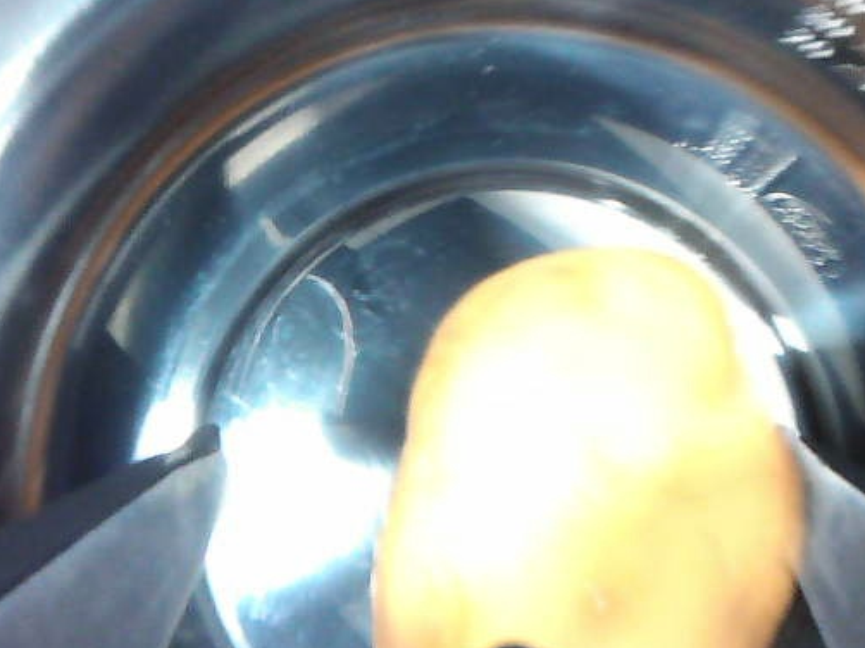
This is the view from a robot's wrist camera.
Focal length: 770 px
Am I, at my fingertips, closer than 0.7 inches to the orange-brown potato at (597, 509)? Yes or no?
no
